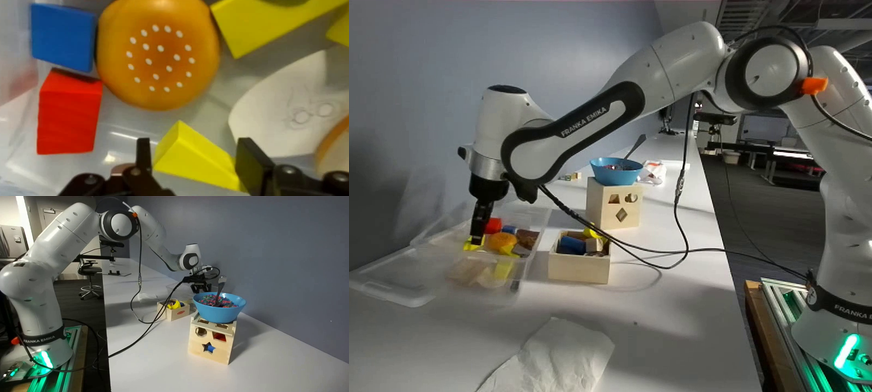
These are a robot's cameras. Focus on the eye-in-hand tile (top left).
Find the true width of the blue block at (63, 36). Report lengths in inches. Somewhere near 1.5 in.
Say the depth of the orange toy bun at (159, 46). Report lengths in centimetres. I'd say 15.4 cm.
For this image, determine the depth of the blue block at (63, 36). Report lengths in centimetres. Roughly 16.2 cm.
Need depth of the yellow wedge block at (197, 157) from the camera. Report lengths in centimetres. 16.0 cm, roughly.
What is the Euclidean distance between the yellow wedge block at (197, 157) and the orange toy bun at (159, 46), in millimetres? roughly 64 mm
